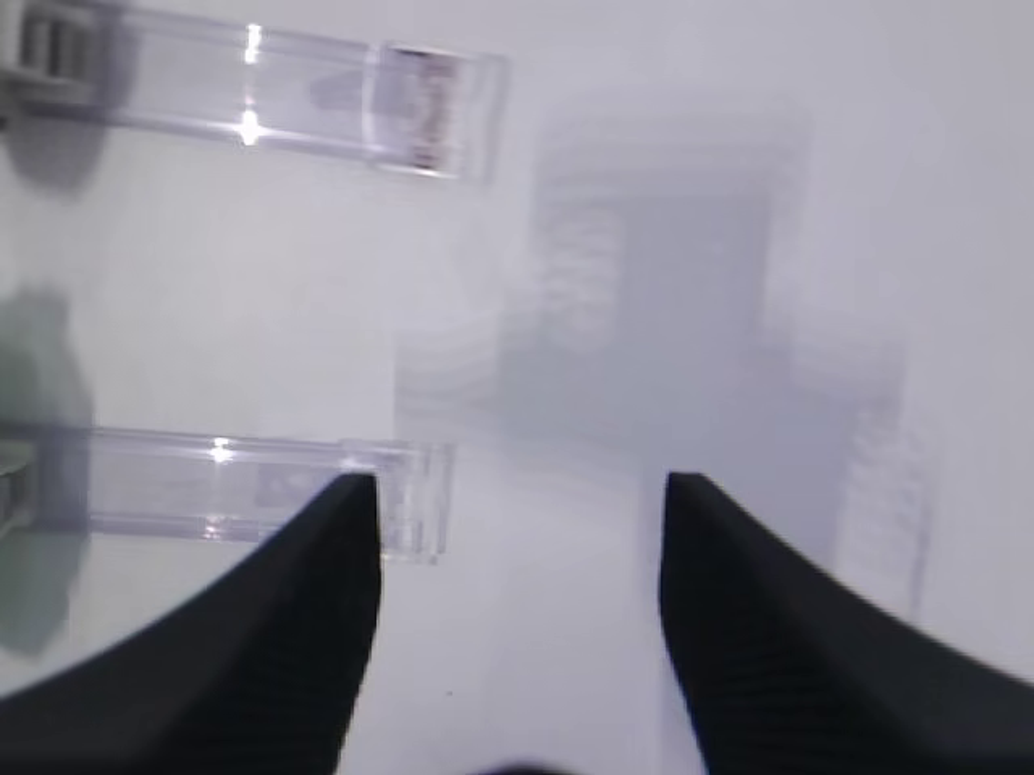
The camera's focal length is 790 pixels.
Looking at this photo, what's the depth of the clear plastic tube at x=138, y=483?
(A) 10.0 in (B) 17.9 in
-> A
